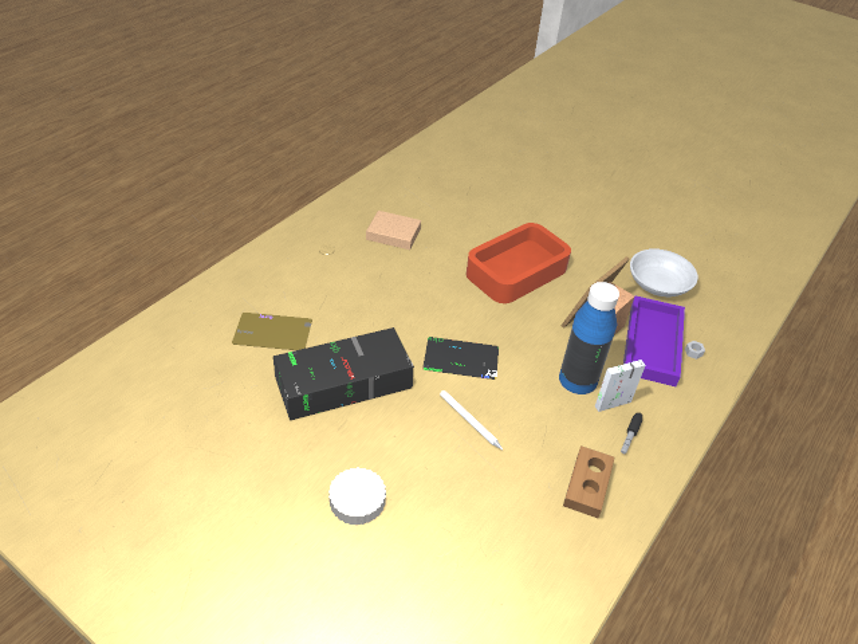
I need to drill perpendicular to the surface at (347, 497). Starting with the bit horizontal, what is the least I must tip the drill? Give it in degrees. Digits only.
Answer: 90
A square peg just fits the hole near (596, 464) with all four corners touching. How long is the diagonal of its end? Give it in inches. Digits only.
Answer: 0.7
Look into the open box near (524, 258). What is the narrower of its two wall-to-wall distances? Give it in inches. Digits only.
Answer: 2.5
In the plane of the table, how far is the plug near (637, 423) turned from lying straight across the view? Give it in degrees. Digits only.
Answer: 62
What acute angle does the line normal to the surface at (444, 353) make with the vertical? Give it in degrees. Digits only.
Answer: 0
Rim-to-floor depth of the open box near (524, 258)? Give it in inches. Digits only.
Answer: 0.9
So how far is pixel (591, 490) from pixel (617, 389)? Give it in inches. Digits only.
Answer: 4.8
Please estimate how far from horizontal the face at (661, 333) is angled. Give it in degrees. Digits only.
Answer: 0
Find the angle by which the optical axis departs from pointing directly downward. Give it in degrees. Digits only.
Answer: 45
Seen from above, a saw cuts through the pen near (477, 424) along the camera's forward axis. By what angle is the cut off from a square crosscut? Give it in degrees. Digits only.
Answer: 50
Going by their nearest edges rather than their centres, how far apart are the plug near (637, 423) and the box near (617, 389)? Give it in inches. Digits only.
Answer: 0.7
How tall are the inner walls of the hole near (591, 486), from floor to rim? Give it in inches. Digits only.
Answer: 0.5
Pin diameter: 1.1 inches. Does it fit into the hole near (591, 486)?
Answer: no
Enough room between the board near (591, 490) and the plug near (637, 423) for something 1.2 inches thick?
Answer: no
